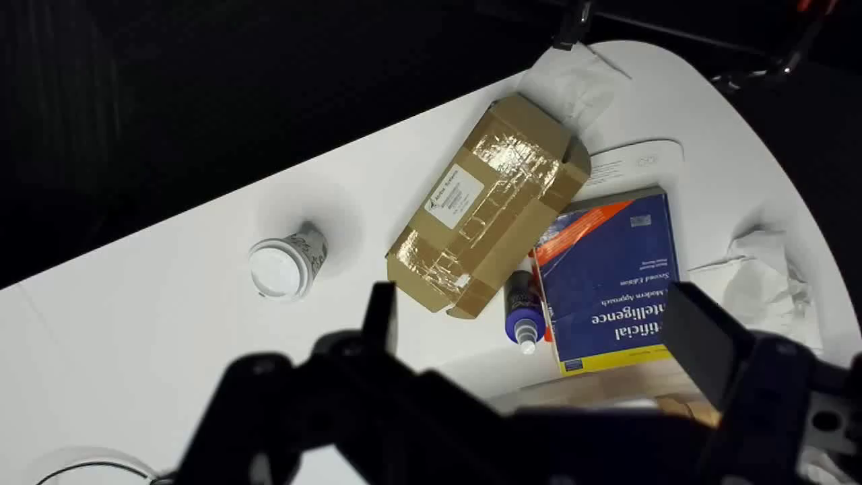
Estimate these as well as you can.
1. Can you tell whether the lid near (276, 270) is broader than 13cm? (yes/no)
no
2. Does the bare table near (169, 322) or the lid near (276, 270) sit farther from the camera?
the bare table
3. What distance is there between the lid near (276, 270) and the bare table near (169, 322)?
about 32.2cm
